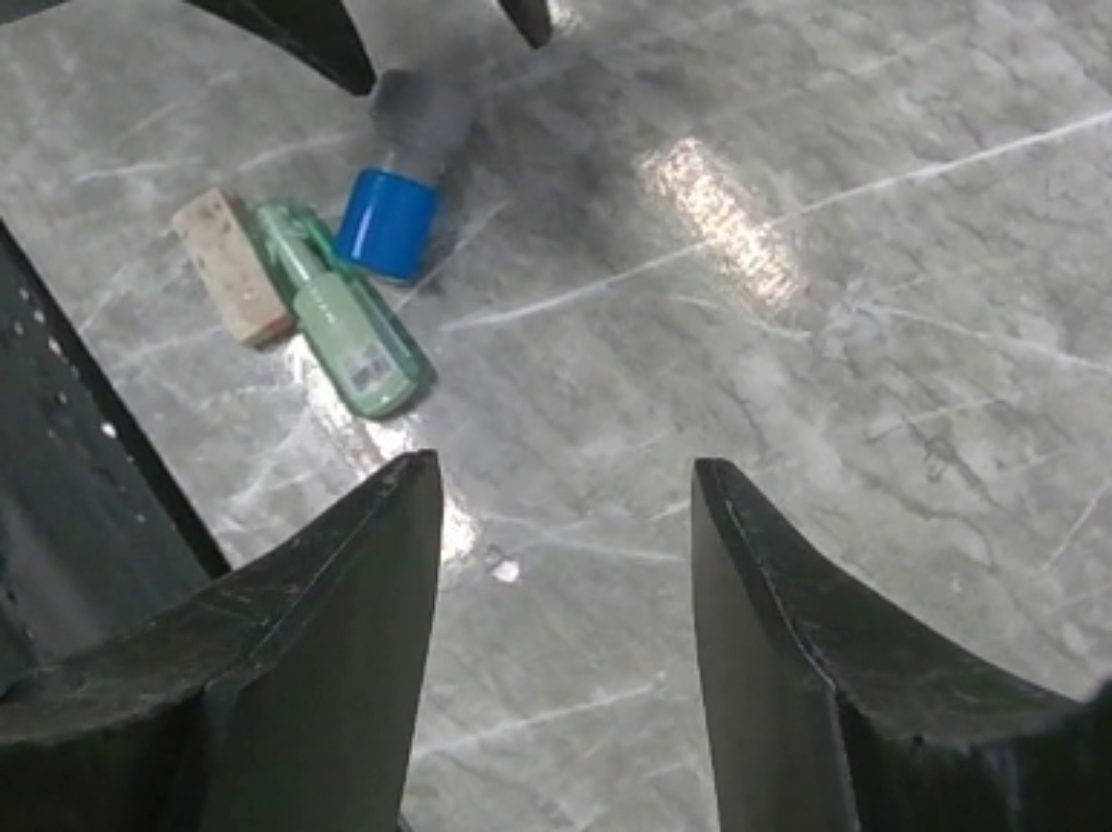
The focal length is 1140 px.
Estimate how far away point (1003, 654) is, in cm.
33.0
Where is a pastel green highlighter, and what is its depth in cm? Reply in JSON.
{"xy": [352, 329], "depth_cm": 36.9}
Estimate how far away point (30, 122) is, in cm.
42.2
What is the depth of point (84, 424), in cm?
39.3
